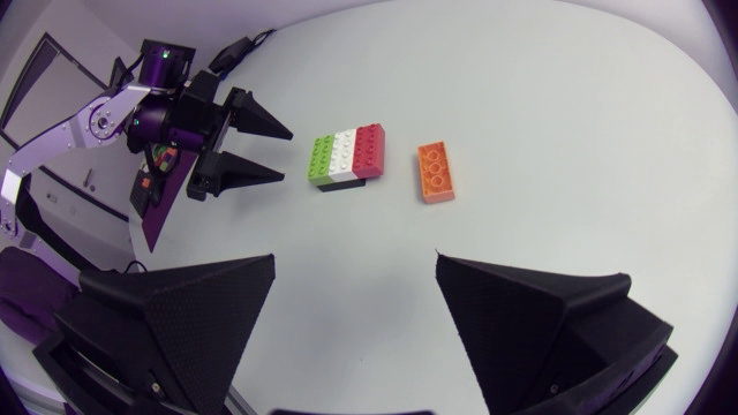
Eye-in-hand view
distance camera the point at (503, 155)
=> 0.257 m
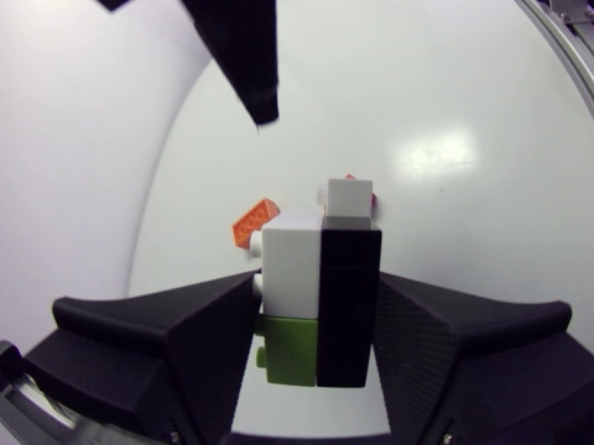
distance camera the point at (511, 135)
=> 0.187 m
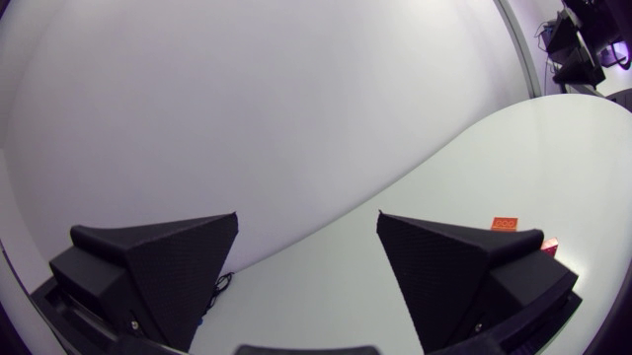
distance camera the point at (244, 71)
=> 0.666 m
